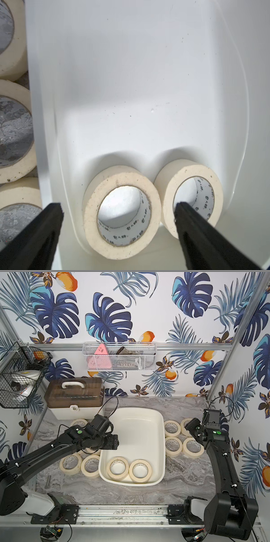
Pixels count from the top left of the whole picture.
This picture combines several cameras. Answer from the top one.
Could you work out the distance between the surface at (185, 127) and the storage box at pixel (151, 81) (metres)?
0.101 m
What is the distance between the camera and the storage box at pixel (151, 81) (metres)?
0.261 m
Is the separation between the surface at (185, 127) and the camera under 0.16 m? (Y/N)
N
Pick the farther one: the surface at (25, 258) or the surface at (215, 131).
The surface at (215, 131)
How far does the camera sit from the surface at (152, 165) (metres)?
0.270 m
Quick one: depth of the surface at (0, 10) (metres)?
0.175 m
How far back from the lens is the surface at (161, 210) (metres)?
0.239 m
depth of the surface at (74, 69)
Measure in metres.
0.215 m
